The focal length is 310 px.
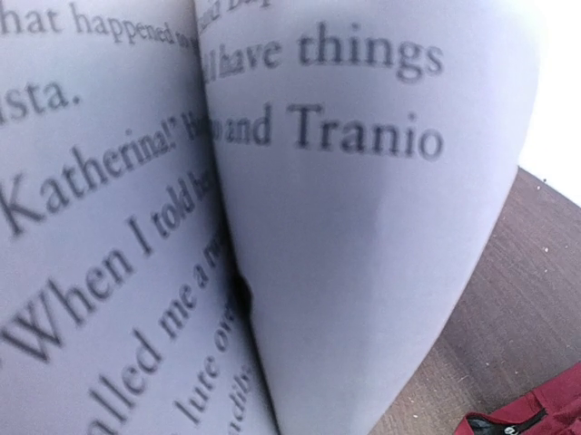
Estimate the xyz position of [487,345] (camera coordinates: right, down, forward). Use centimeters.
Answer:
(29.4, 19.9, 37.9)

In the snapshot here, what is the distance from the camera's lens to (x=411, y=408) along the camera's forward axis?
13.90 inches

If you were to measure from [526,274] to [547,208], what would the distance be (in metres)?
0.210

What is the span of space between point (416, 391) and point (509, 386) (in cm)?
14.1

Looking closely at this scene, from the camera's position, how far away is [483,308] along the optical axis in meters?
0.432

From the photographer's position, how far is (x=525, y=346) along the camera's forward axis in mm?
347

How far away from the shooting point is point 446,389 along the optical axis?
0.355m

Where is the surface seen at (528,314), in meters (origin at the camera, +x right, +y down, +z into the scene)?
(0.382, 0.161, 0.384)

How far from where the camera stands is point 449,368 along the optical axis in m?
0.379

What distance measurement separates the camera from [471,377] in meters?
0.352

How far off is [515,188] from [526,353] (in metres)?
0.436

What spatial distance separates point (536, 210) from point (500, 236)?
128 millimetres

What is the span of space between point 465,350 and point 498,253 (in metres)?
0.221

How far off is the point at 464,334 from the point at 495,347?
0.186 ft

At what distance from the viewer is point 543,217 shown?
516 millimetres

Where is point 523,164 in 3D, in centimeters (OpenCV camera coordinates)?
(63.7, -14.3, 68.7)

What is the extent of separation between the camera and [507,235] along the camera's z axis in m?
0.528

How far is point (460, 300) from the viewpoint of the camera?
46.3 centimetres
